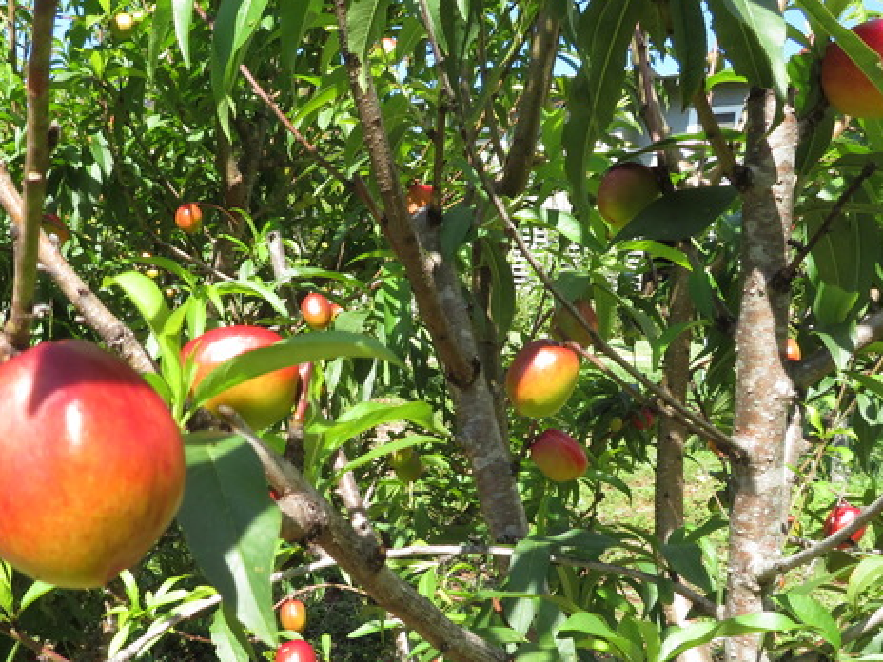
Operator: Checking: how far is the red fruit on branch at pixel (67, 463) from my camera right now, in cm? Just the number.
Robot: 29.2
